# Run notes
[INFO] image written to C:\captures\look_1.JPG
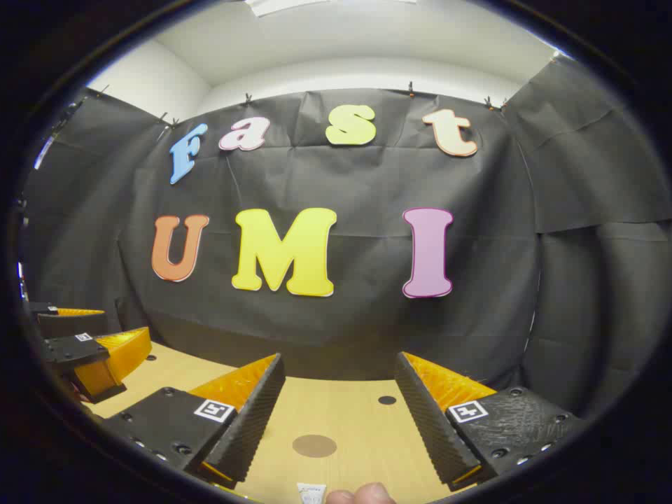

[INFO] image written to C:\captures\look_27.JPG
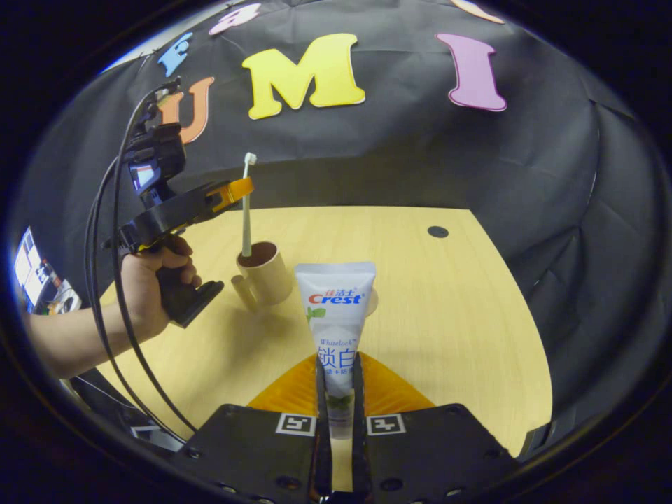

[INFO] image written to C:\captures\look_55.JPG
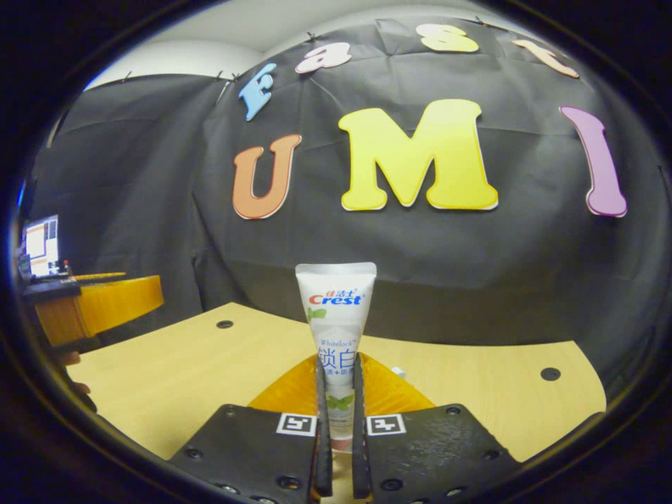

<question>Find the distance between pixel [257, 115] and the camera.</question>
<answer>691 mm</answer>
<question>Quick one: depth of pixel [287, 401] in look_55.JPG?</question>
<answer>80 mm</answer>
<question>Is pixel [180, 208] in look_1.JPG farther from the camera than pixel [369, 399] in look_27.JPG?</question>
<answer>yes</answer>
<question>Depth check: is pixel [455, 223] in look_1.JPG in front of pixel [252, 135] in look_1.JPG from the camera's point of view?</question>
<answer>yes</answer>
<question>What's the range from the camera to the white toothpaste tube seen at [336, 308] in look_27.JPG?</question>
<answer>100 mm</answer>
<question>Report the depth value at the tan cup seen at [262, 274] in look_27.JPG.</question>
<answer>322 mm</answer>
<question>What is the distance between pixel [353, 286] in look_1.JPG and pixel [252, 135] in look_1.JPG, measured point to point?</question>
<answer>832 mm</answer>
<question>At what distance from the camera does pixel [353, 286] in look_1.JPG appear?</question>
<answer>675 mm</answer>
